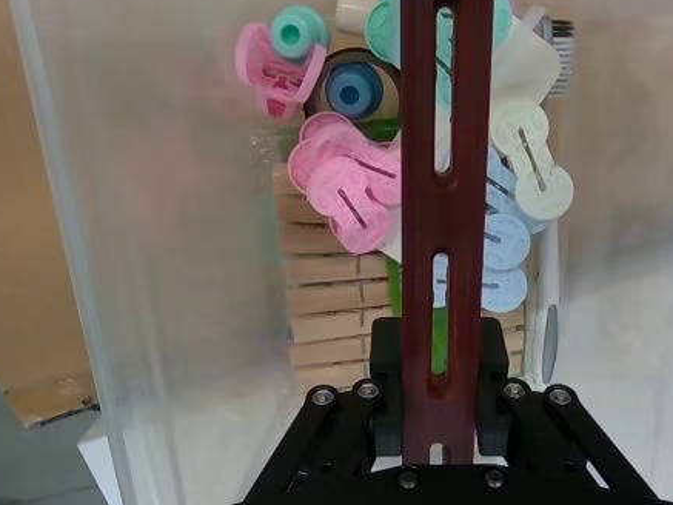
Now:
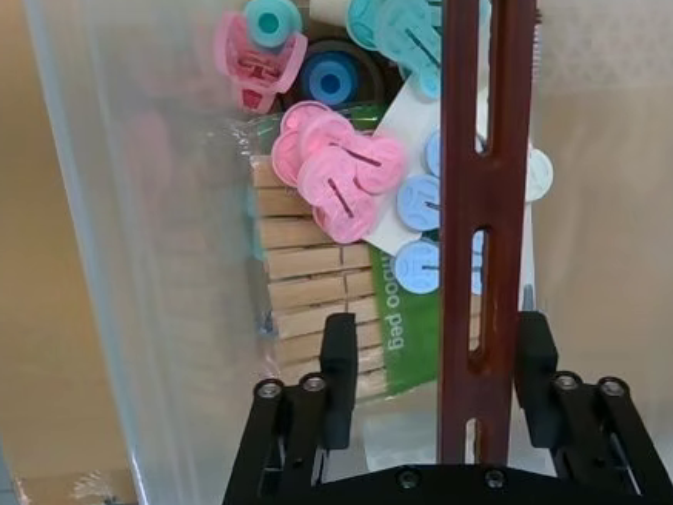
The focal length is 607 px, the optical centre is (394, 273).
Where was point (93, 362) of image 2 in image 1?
[45, 274]
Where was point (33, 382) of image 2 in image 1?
[1, 299]
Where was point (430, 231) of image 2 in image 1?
hidden
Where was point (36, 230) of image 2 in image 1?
out of view
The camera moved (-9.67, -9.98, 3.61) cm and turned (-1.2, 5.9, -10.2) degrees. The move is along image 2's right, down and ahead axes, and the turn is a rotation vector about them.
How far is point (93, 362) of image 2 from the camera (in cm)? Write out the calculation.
Match in image 1: (45, 274)
Lens distortion: small
Without the rotation = (45, 274) rotated by (1.2, -5.9, 10.2) degrees = (-37, 189)
Parallax in y = 189 - 362 = -173 px
Pixels from centre = 189 - 273 = -84 px
Depth = (focal length * move down - pixels from centre * move ahead) / parallax = (607 * (-9.98) - (-84) * 3.61) / (-173) = (-6057.86 - (-303.24)) / (-173) = -5754.62 / (-173) = 33.3 cm
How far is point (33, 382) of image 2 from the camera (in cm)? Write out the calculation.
Match in image 1: (1, 299)
Lens distortion: small
Without the rotation = (1, 299) rotated by (1.2, -5.9, 10.2) degrees = (-91, 207)
Parallax in y = 207 - 382 = -175 px
Pixels from centre = 207 - 273 = -66 px
Depth = (focal length * move down - pixels from centre * move ahead) / parallax = (607 * (-9.98) - (-66) * 3.61) / (-175) = (-6057.86 - (-238.26)) / (-175) = -5819.6 / (-175) = 33.3 cm
